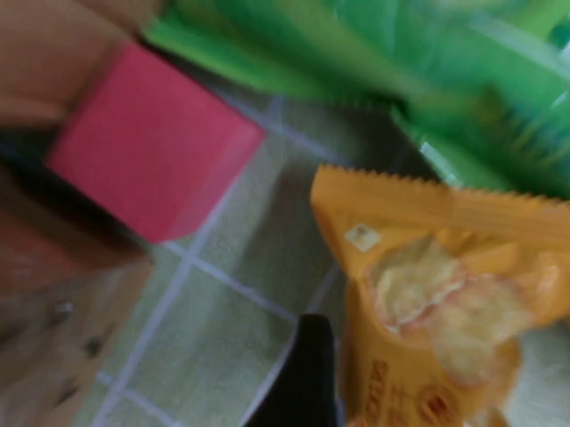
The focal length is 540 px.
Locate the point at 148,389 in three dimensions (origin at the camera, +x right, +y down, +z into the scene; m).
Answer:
(-0.047, 0.060, 0.192)

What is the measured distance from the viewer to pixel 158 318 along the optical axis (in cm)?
19.0

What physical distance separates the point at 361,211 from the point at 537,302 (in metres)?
0.042

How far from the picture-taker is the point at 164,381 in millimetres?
191

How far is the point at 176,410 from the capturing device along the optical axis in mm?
190

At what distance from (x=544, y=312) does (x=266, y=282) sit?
0.294ft

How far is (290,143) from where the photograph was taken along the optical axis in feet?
0.573

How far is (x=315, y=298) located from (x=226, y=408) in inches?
2.00

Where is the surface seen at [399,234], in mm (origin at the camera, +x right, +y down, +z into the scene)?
(27, 3, 122)

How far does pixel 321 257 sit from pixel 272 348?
0.036 m

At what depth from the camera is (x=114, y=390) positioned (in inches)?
7.62

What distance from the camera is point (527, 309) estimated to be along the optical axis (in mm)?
115

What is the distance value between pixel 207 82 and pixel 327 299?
0.266 feet

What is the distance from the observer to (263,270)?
0.595 ft

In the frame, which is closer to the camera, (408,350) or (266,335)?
(408,350)

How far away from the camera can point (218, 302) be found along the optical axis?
0.186 m

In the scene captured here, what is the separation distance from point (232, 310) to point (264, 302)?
1.3 centimetres

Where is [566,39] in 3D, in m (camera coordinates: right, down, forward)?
(0.069, -0.044, 0.131)

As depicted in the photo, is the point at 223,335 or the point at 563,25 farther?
the point at 223,335

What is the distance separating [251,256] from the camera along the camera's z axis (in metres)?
0.181
